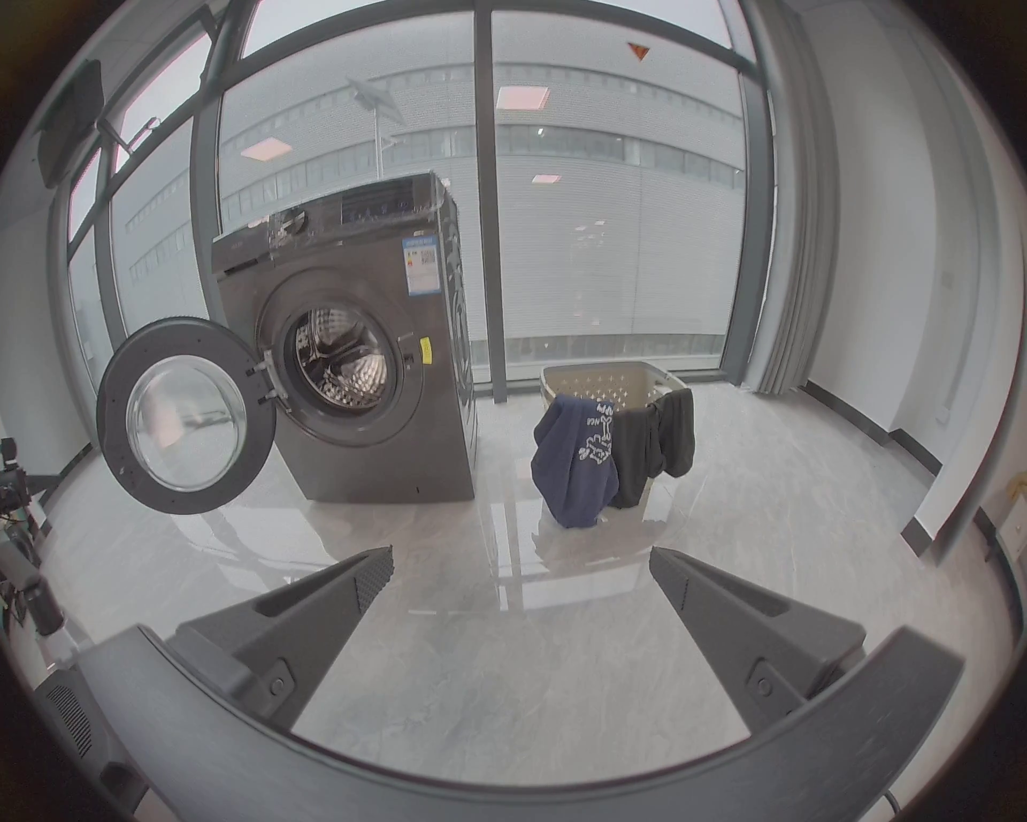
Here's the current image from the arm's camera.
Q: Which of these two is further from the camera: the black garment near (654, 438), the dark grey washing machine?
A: the black garment
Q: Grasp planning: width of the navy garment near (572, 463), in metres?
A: 0.200 m
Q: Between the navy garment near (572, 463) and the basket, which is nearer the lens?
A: the navy garment
